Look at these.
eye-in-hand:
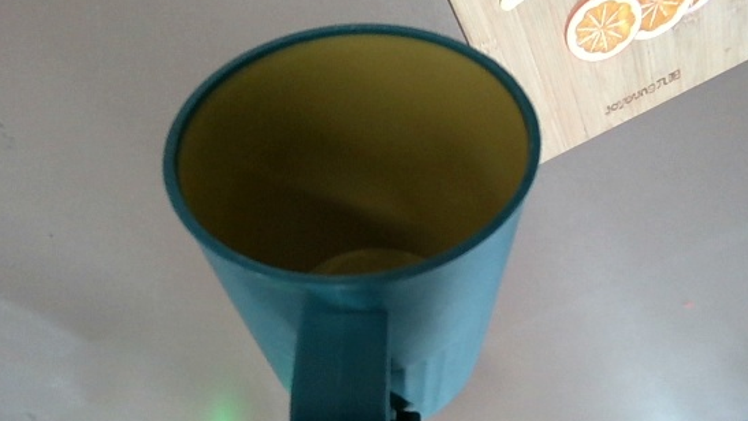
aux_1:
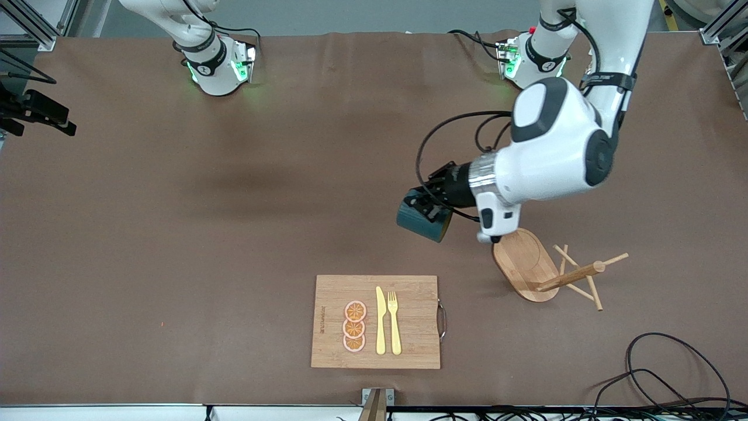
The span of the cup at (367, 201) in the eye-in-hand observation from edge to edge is 71 mm.
